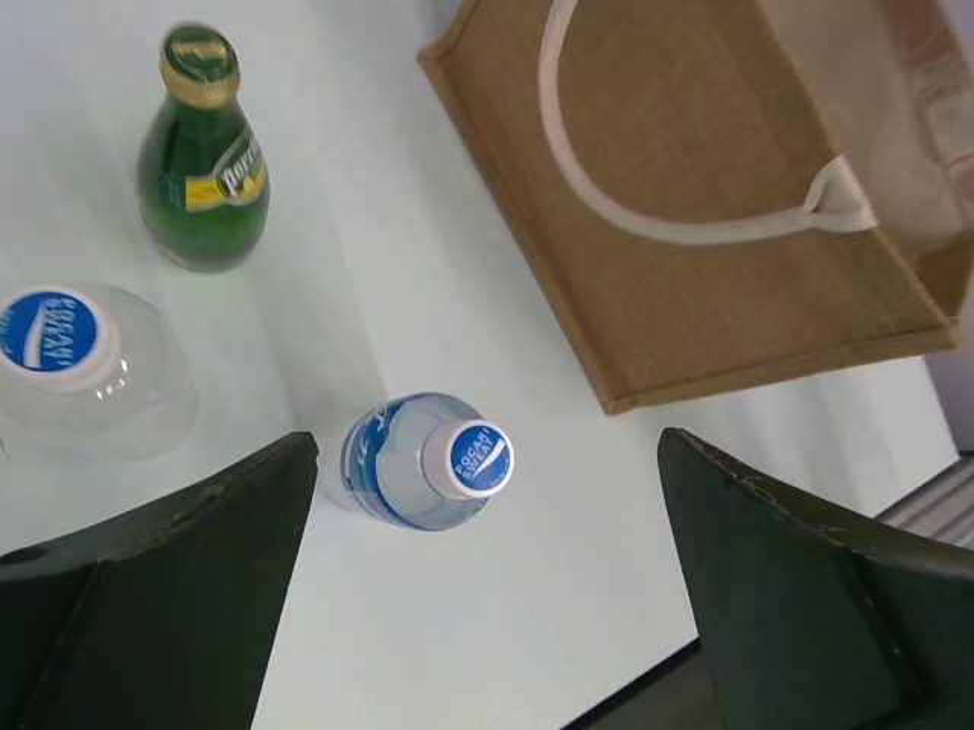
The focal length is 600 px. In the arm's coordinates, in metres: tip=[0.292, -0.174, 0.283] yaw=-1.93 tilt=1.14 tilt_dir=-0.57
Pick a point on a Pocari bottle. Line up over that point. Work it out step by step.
Pocari bottle: pixel (423, 463)
Going straight down, the gripper lands at: (378, 465)
Gap right in the image ~ 0.012 m
Gap up in the image ~ -0.001 m
Image right, in the arm's axes = (cos(yaw), sin(yaw)) = (cos(-1.93), sin(-1.93)) = (-0.352, -0.936)
Image up, in the arm's axes = (-sin(yaw), cos(yaw)) = (0.936, -0.352)
Move = gap right * image right + gap up * image up = 0.012 * (-0.352, -0.936) + (-0.001) * (0.936, -0.352) = (-0.005, -0.011) m
New position = tip + move = (0.292, -0.174) + (-0.005, -0.011) = (0.287, -0.185) m
Length of the move = sqrt((-0.005)**2 + (-0.011)**2) = 0.012 m
Lined up before moving (within 0.02 m)? 0.012 < 0.02, so yes
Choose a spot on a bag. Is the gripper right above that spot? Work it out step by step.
Bag: pixel (732, 181)
Going straight down, the gripper lands at: (378, 465)
Gap right in the image ~ 0.168 m
Gap up in the image ~ 0.143 m
Image right, in the arm's axes = (cos(yaw), sin(yaw)) = (cos(-1.93), sin(-1.93)) = (-0.352, -0.936)
Image up, in the arm's axes = (-sin(yaw), cos(yaw)) = (0.936, -0.352)
Move = gap right * image right + gap up * image up = 0.168 * (-0.352, -0.936) + 0.143 * (0.936, -0.352) = (0.075, -0.208) m
New position = tip + move = (0.292, -0.174) + (0.075, -0.208) = (0.367, -0.382) m
Length of the move = sqrt(0.075**2 + (-0.208)**2) = 0.221 m
Lined up (within 0.02 m)? 0.221 >= 0.02, so no
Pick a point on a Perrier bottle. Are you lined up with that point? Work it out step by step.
Perrier bottle: pixel (204, 186)
Going straight down, the gripper lands at: (378, 465)
Gap right in the image ~ -0.080 m
Gap up in the image ~ 0.132 m
Image right, in the arm's axes = (cos(yaw), sin(yaw)) = (cos(-1.93), sin(-1.93)) = (-0.352, -0.936)
Image up, in the arm's axes = (-sin(yaw), cos(yaw)) = (0.936, -0.352)
Move = gap right * image right + gap up * image up = -0.080 * (-0.352, -0.936) + 0.132 * (0.936, -0.352) = (0.152, 0.028) m
New position = tip + move = (0.292, -0.174) + (0.152, 0.028) = (0.444, -0.146) m
Length of the move = sqrt(0.152**2 + 0.028**2) = 0.155 m
Lined up (within 0.02 m)? 0.155 >= 0.02, so no
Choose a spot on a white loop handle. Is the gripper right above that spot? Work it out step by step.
White loop handle: pixel (837, 206)
Going straight down, the gripper lands at: (378, 465)
Gap right in the image ~ 0.189 m
Gap up in the image ~ 0.115 m
Image right, in the arm's axes = (cos(yaw), sin(yaw)) = (cos(-1.93), sin(-1.93)) = (-0.352, -0.936)
Image up, in the arm's axes = (-sin(yaw), cos(yaw)) = (0.936, -0.352)
Move = gap right * image right + gap up * image up = 0.189 * (-0.352, -0.936) + 0.115 * (0.936, -0.352) = (0.041, -0.217) m
New position = tip + move = (0.292, -0.174) + (0.041, -0.217) = (0.333, -0.391) m
Length of the move = sqrt(0.041**2 + (-0.217)**2) = 0.221 m
Lined up (within 0.02 m)? 0.221 >= 0.02, so no
